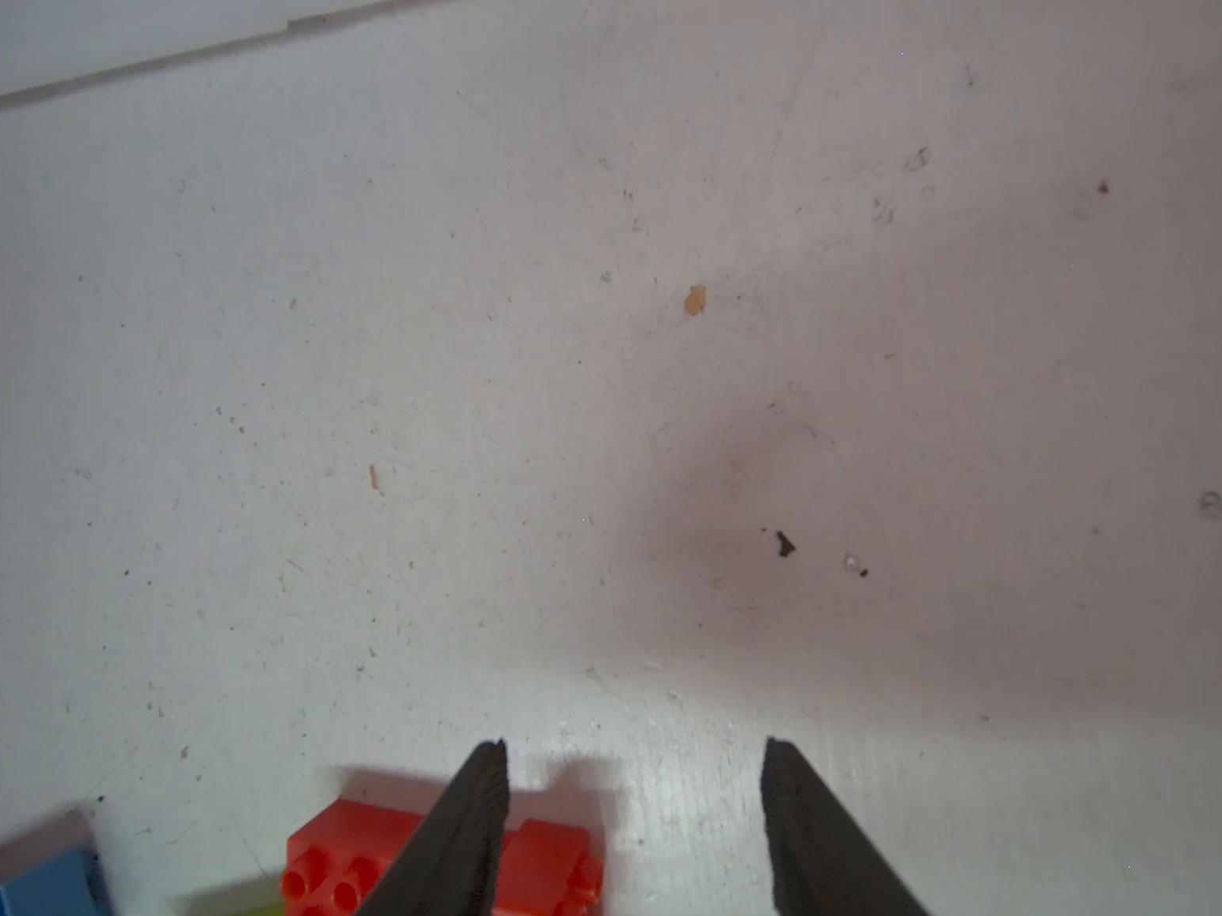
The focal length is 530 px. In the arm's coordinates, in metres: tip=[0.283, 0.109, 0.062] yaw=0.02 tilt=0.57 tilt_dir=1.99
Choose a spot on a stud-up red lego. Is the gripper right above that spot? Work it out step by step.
Stud-up red lego: at (344, 848)
Where the gripper would land: (668, 676)
Error right in the image ≈ -0.086 m
Error up in the image ≈ -0.044 m
Image right, in the arm's axes = (cos(yaw), sin(yaw)) = (cos(0.02), sin(0.02)) = (1.000, 0.020)
Image up, in the arm's axes = (-sin(yaw), cos(yaw)) = (-0.020, 1.000)
Move = error right × image right + error up × image up = -0.086 × (1.000, 0.020) + (-0.044) × (-0.020, 1.000) = (-0.085, -0.046) m
Target = tip + move = (0.283, 0.109) + (-0.085, -0.046) = (0.198, 0.063) m
Length of the move = √((-0.085)² + (-0.046)²) = 0.097 m
Lined up (within 0.02 m)? 0.097 ≥ 0.02, so no
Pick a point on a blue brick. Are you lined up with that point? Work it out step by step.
Blue brick: at (39, 910)
Where the gripper would land: (668, 676)
Error right in the image ≈ -0.200 m
Error up in the image ≈ -0.079 m
Image right, in the arm's axes = (cos(yaw), sin(yaw)) = (cos(0.02), sin(0.02)) = (1.000, 0.020)
Image up, in the arm's axes = (-sin(yaw), cos(yaw)) = (-0.020, 1.000)
Move = error right × image right + error up × image up = -0.200 × (1.000, 0.020) + (-0.079) × (-0.020, 1.000) = (-0.198, -0.083) m
Target = tip + move = (0.283, 0.109) + (-0.198, -0.083) = (0.085, 0.026) m
Length of the move = √((-0.198)² + (-0.083)²) = 0.215 m
Lined up (within 0.02 m)? 0.215 ≥ 0.02, so no
